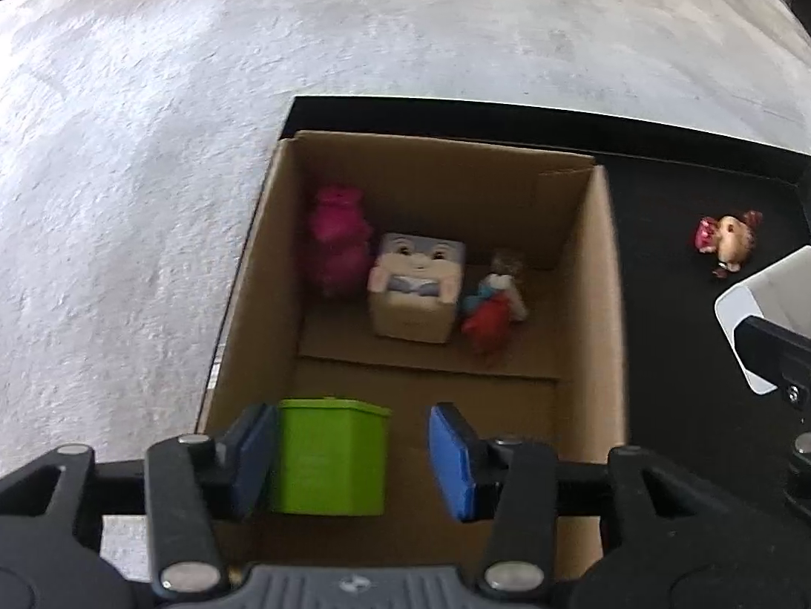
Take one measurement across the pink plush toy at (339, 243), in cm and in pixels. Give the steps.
Physical size ~ 5.4 cm
Edges: (335, 297), (344, 186)
Size in the image = sqrt((344 - 335)**2 + (297 - 186)**2) = 111 px
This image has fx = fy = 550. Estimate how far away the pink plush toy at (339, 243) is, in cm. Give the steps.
Depth = focal length * physical size / size in the image = 550 * 5.4 / 111 = 26.8 cm
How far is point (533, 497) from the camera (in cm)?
7.9
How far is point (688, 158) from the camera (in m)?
0.332
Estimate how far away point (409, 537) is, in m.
0.233
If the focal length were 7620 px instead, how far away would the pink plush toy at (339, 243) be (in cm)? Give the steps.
Depth = focal length * physical size / size in the image = 7620 * 5.4 / 111 = 370.7 cm
